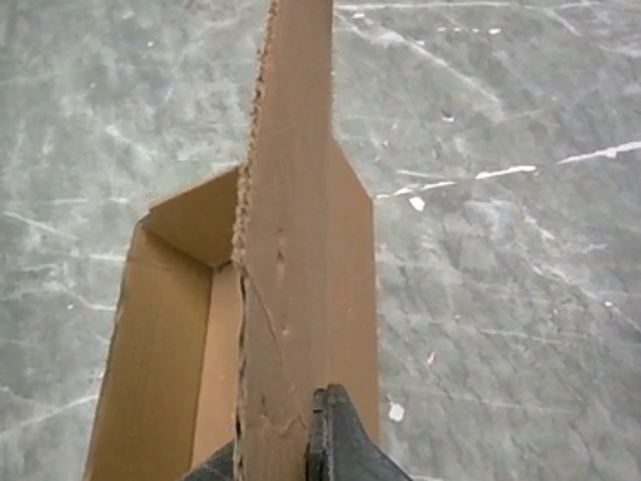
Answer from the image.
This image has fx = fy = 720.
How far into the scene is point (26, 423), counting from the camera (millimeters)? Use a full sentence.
In camera coordinates, point (26, 423) has a depth of 333 millimeters.

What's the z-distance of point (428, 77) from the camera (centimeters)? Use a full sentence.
Measured from the camera, point (428, 77) is 41.5 centimeters away.

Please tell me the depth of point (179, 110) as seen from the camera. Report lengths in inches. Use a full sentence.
From the viewpoint of this photo, point (179, 110) is 16.9 inches away.

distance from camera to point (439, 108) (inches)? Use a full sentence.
In this image, the depth of point (439, 108) is roughly 15.8 inches.

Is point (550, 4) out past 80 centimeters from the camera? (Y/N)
N

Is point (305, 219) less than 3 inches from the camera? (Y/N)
N

